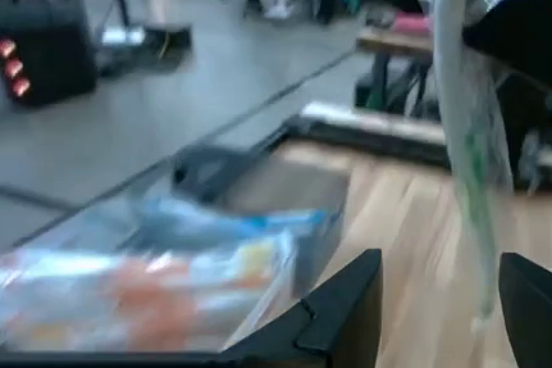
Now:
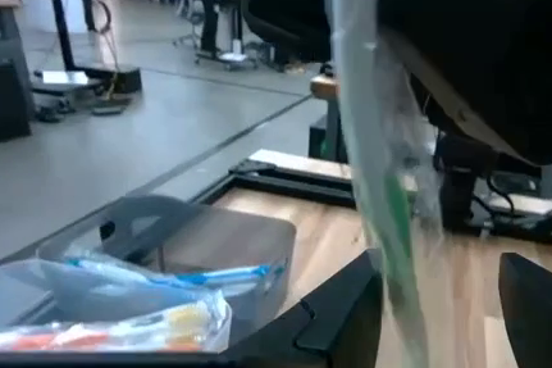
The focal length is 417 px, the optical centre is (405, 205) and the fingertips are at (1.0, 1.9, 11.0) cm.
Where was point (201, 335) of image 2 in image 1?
[268, 272]
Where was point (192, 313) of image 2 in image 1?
[260, 251]
